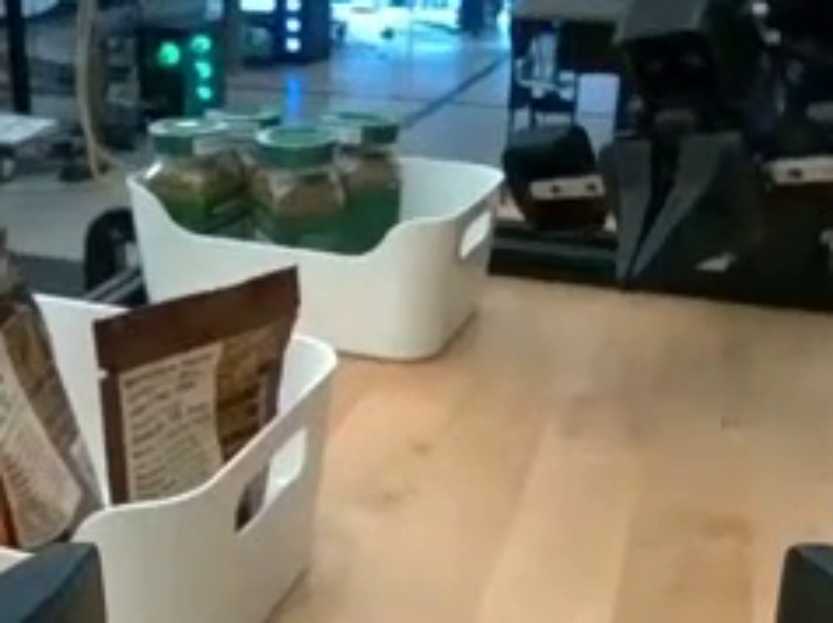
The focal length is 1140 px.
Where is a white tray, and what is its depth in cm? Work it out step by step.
Pixel: (386, 309)
Opposite edges: (141, 259), (488, 259)
Size in the image = 488 - 141 = 347 px
Physical size ≈ 20.2 cm
Depth = focal length * physical size / size in the image = 1140 * 20.2 / 347 = 66.4 cm
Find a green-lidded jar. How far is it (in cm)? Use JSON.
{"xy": [365, 127], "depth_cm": 64.7}
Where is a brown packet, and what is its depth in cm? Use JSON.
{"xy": [194, 351], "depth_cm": 33.3}
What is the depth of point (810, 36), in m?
0.547
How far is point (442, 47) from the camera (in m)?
4.922
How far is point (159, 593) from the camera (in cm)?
32.5
